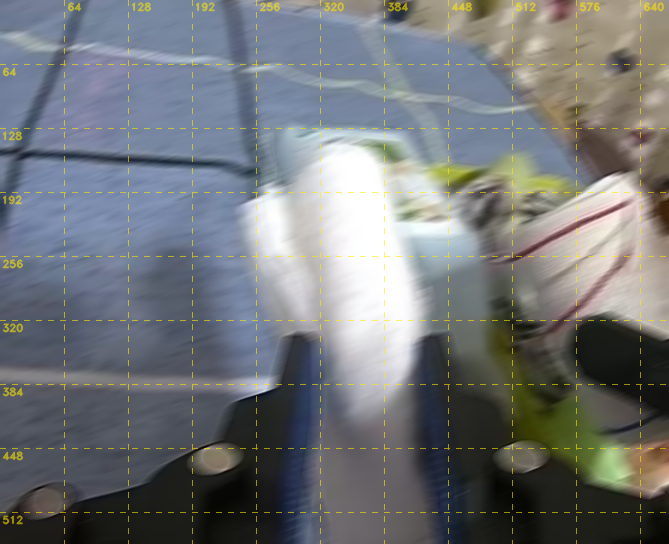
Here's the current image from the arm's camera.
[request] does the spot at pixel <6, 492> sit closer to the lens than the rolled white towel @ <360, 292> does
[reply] No
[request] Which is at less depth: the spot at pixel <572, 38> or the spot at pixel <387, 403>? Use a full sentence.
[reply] Out of the spot at pixel <572, 38> and the spot at pixel <387, 403>, closest to the camera is the spot at pixel <387, 403>.
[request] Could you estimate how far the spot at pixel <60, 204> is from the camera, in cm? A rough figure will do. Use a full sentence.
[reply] The camera is separated from the spot at pixel <60, 204> by 30 centimetres.
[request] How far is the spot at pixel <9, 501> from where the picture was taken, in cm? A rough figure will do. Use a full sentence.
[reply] The spot at pixel <9, 501> has a depth from the camera of 19 centimetres.
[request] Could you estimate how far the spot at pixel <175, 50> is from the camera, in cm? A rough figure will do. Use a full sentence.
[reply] From where the picture was taken, the spot at pixel <175, 50> is about 46 centimetres away.
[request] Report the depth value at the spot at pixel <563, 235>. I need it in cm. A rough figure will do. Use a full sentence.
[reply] The z-distance from the camera to the spot at pixel <563, 235> is 14 centimetres.
